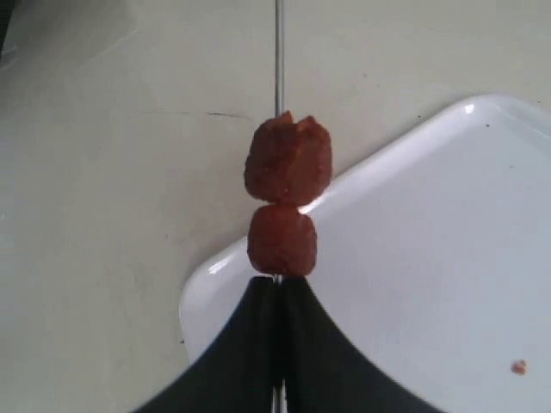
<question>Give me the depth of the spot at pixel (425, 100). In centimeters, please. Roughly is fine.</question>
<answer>~32 centimeters</answer>
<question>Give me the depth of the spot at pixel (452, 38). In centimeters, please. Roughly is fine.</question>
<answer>~36 centimeters</answer>
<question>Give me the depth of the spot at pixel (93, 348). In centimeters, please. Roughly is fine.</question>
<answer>~30 centimeters</answer>
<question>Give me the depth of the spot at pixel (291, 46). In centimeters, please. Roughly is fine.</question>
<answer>~45 centimeters</answer>
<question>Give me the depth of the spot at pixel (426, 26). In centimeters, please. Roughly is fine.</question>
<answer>~38 centimeters</answer>
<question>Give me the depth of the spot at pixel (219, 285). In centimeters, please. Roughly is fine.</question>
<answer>~29 centimeters</answer>
